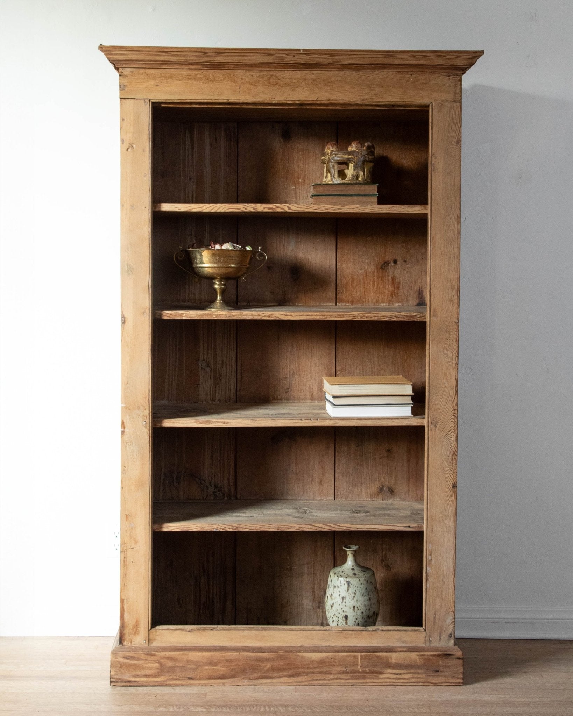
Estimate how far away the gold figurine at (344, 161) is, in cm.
229.5
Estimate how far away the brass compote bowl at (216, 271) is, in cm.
227.1
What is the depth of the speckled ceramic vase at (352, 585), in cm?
231.2
